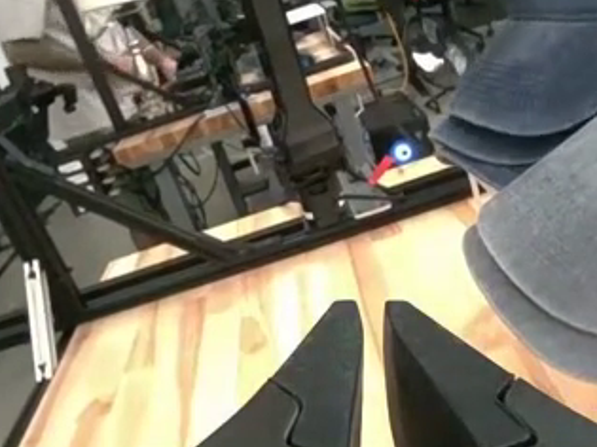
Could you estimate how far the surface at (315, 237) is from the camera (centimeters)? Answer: 79.0
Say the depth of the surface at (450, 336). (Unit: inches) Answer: 3.5
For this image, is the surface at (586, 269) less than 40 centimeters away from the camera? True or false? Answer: true
